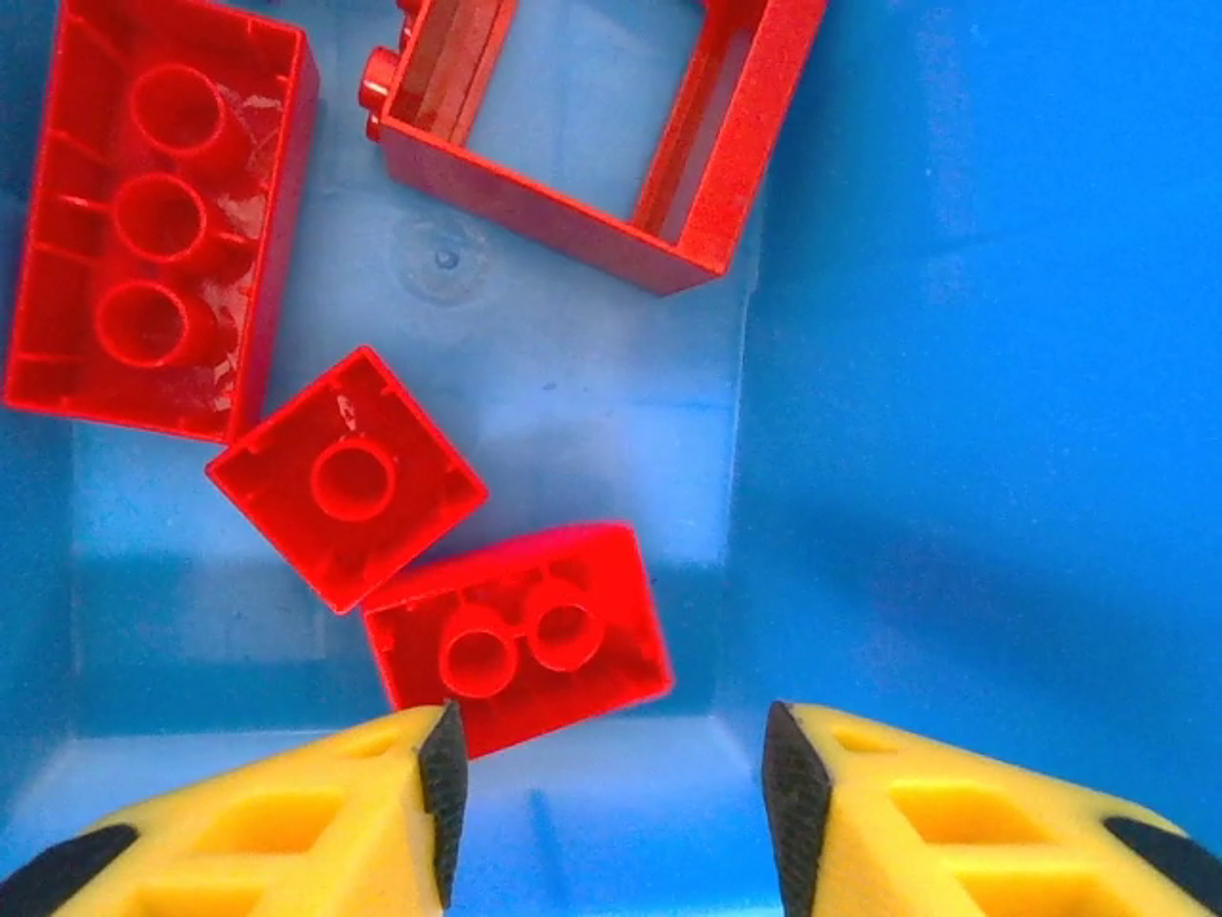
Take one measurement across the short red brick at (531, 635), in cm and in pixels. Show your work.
Physical span ≈ 4.7 cm
Edge pixels: (386, 684), (652, 595)
Span in the image = sqrt((652 - 386)^2 + (684 - 595)^2) = 280 px
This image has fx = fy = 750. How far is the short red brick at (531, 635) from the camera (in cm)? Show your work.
Depth = focal length * physical span / span in the image = 750 * 4.7 / 280 = 12.6 cm
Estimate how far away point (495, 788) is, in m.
0.135
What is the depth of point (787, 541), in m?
0.140
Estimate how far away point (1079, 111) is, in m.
0.085
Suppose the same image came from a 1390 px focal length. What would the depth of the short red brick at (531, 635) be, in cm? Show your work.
Depth = focal length * physical span / span in the image = 1390 * 4.7 / 280 = 23.3 cm
